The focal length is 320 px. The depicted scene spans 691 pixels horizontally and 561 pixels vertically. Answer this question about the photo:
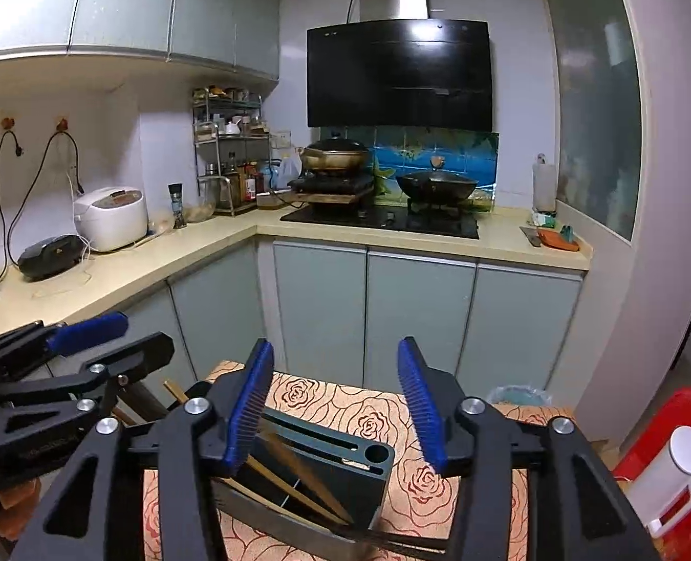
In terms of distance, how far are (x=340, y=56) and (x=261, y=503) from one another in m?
1.53

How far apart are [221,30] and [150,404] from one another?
1427 millimetres

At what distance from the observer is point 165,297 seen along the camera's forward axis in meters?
0.79

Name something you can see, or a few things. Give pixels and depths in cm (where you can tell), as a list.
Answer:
- holder (333,470): 21.6 cm
- rice cooker (110,218): 81.6 cm
- white kettle (671,480)

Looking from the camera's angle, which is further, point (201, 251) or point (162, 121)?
point (162, 121)

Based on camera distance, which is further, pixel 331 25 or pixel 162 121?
pixel 331 25

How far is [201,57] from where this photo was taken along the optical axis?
90.8 cm

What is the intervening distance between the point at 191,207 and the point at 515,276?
1.28m

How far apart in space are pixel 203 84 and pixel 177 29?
37.2 centimetres

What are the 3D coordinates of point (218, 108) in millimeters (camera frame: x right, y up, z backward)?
(-562, 765, -1175)

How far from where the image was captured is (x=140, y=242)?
0.96 m

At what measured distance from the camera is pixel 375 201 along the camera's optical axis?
1433 mm

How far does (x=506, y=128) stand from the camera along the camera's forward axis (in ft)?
3.82

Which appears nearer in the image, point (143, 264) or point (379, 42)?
point (143, 264)

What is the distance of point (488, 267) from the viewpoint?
0.92 m

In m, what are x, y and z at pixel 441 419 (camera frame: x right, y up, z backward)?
(0.026, -0.038, -0.078)

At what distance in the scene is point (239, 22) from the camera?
1.02 meters

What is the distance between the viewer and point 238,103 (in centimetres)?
127.2
